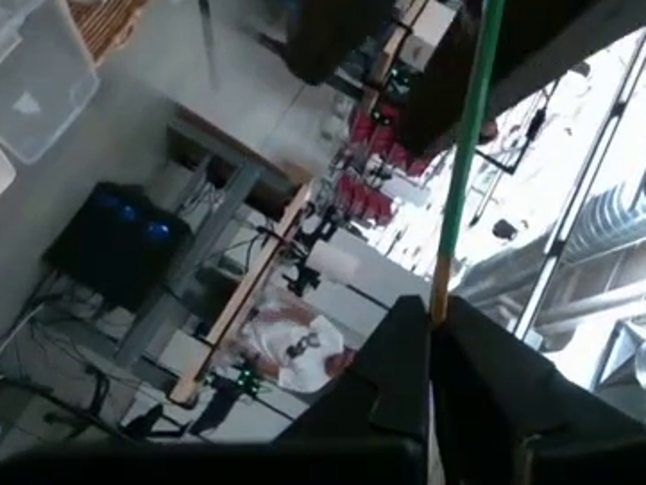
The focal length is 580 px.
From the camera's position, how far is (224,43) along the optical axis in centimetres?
336.0

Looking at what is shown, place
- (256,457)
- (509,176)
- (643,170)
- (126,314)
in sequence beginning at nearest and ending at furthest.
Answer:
(256,457) → (126,314) → (643,170) → (509,176)

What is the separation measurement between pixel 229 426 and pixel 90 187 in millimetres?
1551

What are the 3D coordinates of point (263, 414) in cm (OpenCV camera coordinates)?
(-33.5, 99.6, 343.1)

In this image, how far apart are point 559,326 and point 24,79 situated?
11.187ft

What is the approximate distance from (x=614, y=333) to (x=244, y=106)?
267.2 centimetres

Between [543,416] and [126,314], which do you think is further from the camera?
[126,314]

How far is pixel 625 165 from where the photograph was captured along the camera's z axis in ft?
12.803

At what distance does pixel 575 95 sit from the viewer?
393.5 cm

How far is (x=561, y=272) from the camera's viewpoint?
414.4cm

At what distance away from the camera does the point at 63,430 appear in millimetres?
3552

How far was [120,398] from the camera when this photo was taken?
3665mm

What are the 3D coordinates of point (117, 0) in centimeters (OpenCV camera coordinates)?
(-61.2, -72.4, 175.9)

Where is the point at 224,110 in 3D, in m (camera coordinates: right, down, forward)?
(-0.644, -0.879, 3.886)

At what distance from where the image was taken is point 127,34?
6.173 ft

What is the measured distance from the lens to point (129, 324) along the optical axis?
306.6 centimetres

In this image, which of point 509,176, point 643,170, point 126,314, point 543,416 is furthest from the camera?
point 509,176

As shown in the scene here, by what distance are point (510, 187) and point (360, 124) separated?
3.963 ft

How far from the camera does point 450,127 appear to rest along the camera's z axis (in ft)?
0.387

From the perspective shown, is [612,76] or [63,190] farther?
[612,76]

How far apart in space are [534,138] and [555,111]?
0.804 ft

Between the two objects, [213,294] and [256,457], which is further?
[213,294]

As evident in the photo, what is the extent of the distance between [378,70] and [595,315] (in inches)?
81.07
